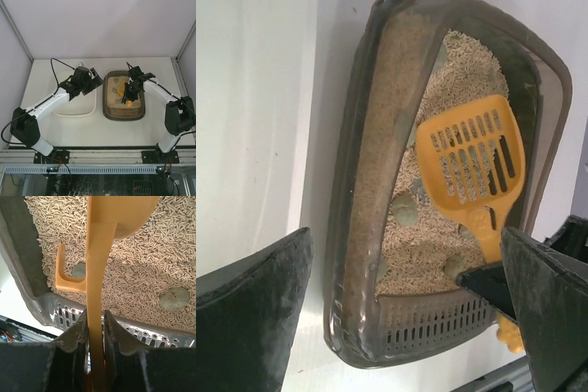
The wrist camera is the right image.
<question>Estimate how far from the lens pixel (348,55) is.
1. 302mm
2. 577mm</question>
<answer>1.</answer>
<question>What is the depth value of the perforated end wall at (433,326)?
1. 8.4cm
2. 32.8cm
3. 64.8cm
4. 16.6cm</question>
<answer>2.</answer>
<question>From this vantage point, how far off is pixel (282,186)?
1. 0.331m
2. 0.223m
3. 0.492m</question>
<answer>2.</answer>
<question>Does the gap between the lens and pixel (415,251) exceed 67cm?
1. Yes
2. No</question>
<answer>2.</answer>
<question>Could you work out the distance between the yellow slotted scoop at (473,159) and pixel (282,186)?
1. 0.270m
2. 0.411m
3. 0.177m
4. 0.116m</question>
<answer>3.</answer>
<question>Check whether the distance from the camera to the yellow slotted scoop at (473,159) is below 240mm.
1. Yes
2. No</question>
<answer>2.</answer>
